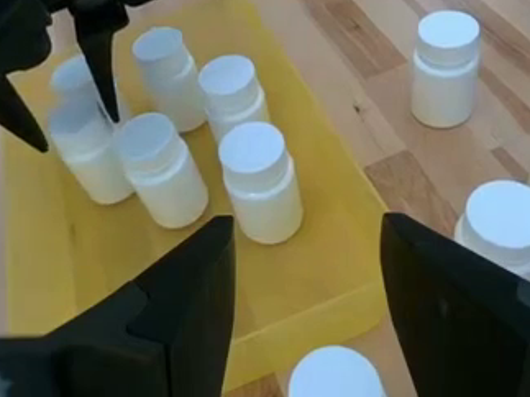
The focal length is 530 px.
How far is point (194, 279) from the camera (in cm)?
7.5
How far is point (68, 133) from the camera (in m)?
0.315
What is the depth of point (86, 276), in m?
0.333
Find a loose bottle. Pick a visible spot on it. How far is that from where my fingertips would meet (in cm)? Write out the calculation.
Where the fingertips would meet: pixel (313, 238), depth ≈ 11.0 cm
Loose bottle: pixel (335, 396), depth ≈ 19.5 cm
Forward = object depth - fingertip depth = 19.5 - 11.0 = 8.5 cm
Right of the fingertips ≈ 1.6 cm
Down from the fingertips ≈ 7.3 cm
Distance = √(forward² + right² + down²) = √(8.5² + 1.6² + 7.3²) = 11.3 cm
